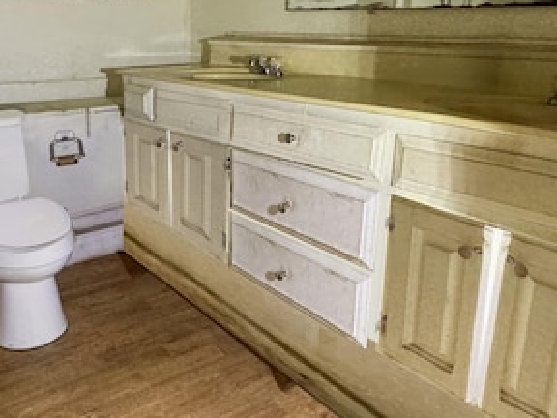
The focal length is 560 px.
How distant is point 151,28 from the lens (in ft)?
8.23

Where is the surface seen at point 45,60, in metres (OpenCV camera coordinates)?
(-1.01, -0.64, 2.24)

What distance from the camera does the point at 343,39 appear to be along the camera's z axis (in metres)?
1.99

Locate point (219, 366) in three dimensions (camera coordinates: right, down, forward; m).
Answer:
(-0.21, 0.51, 1.88)

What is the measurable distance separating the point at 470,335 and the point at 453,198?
29 cm

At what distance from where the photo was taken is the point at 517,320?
1.22 m

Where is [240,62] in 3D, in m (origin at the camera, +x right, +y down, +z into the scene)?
(-0.17, -0.64, 2.36)

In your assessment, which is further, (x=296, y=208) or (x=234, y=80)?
(x=234, y=80)

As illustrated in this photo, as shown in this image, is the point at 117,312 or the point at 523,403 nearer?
the point at 523,403

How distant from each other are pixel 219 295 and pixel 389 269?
3.04 feet

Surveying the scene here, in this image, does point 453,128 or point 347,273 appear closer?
point 453,128

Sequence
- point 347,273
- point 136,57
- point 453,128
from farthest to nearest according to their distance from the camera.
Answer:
point 136,57
point 347,273
point 453,128

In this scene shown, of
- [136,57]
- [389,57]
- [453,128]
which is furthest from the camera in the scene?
[136,57]

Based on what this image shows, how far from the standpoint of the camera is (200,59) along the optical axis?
2640 mm

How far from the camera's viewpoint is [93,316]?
207 cm

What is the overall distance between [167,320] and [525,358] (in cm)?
127

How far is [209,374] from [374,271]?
719 millimetres

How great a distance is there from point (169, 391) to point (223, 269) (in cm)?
54

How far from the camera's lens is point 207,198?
1.88 m

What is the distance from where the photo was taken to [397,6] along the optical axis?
1.85 metres

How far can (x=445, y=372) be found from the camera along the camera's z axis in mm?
1352

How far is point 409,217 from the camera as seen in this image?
52.5 inches

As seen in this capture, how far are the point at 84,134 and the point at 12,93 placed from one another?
1.16ft
